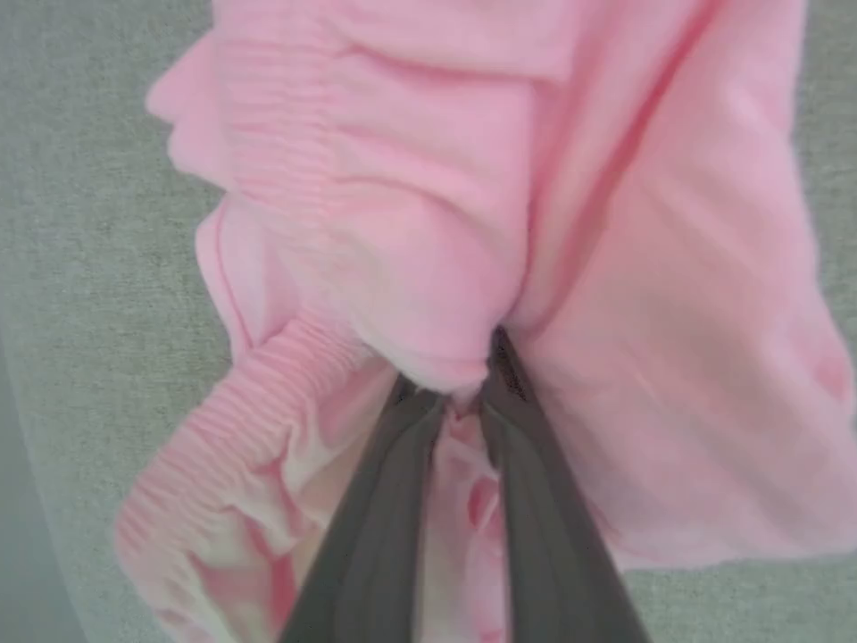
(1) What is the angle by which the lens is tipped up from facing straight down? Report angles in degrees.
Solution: 20
